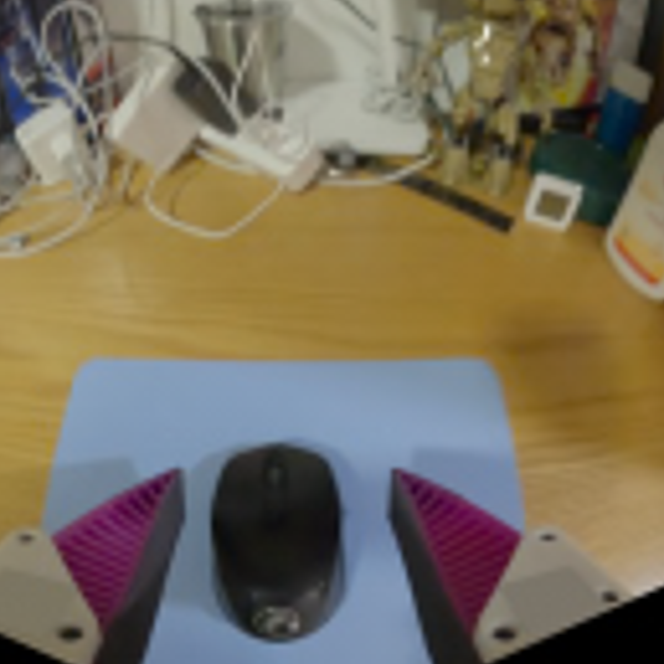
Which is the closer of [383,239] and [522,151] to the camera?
[383,239]

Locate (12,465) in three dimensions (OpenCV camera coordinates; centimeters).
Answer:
(-19.0, 8.6, 21.5)

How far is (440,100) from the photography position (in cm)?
41.4

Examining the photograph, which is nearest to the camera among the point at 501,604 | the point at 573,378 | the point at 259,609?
the point at 501,604

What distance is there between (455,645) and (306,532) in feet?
0.341

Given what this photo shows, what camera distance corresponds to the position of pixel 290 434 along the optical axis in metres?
0.242

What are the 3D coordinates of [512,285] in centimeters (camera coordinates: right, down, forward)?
(13.3, -3.2, 31.2)

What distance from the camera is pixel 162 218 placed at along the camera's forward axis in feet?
1.112

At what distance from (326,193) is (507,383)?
8.35 inches

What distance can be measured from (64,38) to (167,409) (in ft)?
1.241

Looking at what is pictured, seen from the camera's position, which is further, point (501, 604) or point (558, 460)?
point (558, 460)

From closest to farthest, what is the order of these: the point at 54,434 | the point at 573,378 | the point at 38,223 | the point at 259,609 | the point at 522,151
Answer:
the point at 259,609 → the point at 54,434 → the point at 573,378 → the point at 38,223 → the point at 522,151

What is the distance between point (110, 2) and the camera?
346 millimetres

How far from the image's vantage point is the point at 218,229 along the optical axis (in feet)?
1.106

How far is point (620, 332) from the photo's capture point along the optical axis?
291 mm

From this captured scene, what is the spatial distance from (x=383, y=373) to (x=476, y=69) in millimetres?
279

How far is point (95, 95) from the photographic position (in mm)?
380

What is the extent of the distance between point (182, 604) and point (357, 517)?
9.9cm

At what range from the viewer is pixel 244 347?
0.902 ft

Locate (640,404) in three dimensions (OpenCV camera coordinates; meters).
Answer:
(0.219, 0.054, 0.256)

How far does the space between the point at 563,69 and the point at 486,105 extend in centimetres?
15.0

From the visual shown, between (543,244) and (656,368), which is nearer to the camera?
(656,368)

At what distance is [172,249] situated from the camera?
12.74 inches
